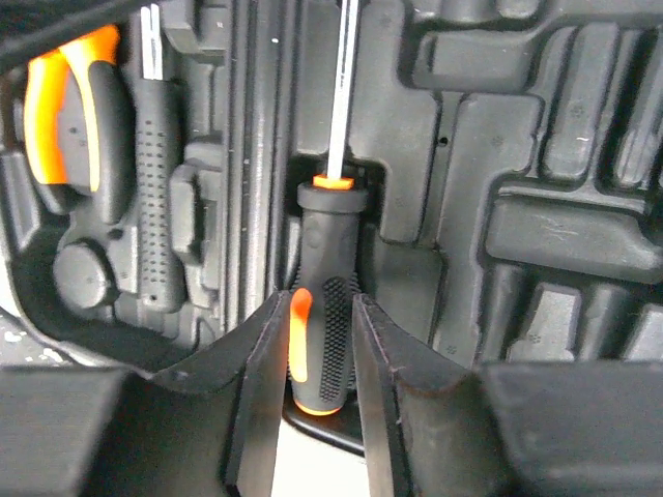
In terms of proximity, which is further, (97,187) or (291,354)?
(97,187)

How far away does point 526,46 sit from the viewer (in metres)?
0.12

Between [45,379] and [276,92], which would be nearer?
[45,379]

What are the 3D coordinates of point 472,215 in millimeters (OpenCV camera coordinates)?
(48, -12, 132)

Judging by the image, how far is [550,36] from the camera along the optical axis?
0.12m

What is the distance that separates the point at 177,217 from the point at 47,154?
0.08m

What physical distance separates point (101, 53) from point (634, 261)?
0.21 m

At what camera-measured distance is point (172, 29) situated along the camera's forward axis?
0.15 m

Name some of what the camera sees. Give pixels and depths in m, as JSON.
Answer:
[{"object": "screwdriver", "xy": [323, 243], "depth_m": 0.148}, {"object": "pliers", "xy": [45, 116], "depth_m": 0.188}, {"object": "case", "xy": [539, 238], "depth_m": 0.135}]

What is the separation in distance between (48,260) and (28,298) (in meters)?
0.02

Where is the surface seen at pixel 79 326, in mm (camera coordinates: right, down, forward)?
(-138, 41, 225)

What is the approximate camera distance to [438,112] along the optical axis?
0.424 ft

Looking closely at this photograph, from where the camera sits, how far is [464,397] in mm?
38

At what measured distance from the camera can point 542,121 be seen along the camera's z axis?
120 mm

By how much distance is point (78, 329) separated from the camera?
0.734 ft

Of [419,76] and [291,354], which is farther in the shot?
[291,354]

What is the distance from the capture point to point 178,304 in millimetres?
192
